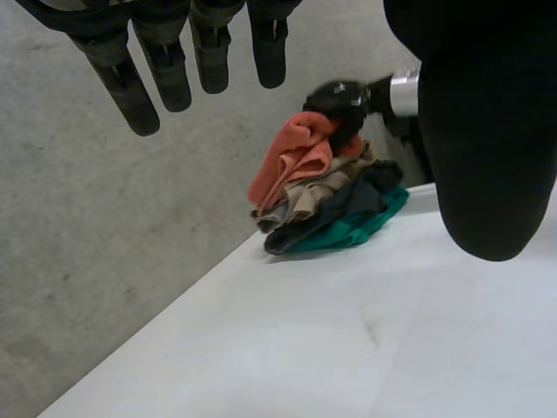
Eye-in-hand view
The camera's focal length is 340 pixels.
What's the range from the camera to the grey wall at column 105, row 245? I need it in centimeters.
Roughly 66.8 cm.
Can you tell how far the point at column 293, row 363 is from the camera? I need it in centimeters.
Roughly 38.0 cm from the viewpoint.
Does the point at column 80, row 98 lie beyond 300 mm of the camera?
Yes
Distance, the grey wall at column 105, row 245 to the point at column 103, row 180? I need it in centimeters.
The distance is about 12.9 cm.
